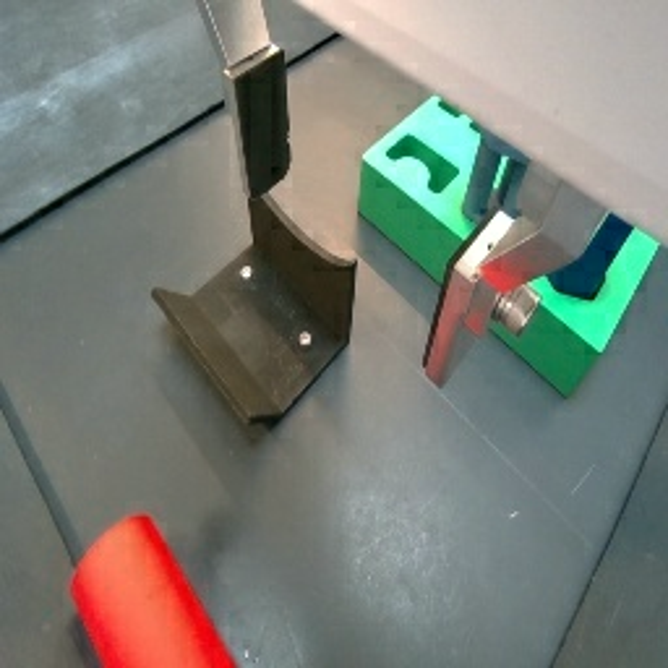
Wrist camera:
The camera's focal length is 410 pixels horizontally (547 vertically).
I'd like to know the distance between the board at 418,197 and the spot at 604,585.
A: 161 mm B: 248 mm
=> B
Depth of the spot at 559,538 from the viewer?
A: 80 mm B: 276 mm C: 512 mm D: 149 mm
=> B
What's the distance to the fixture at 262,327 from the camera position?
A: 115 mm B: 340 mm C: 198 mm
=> B
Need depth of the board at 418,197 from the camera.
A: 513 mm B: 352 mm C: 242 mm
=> B
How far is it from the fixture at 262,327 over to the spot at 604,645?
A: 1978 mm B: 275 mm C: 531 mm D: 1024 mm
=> B
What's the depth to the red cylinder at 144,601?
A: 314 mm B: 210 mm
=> B
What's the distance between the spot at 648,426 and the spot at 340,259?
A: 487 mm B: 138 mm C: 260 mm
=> C
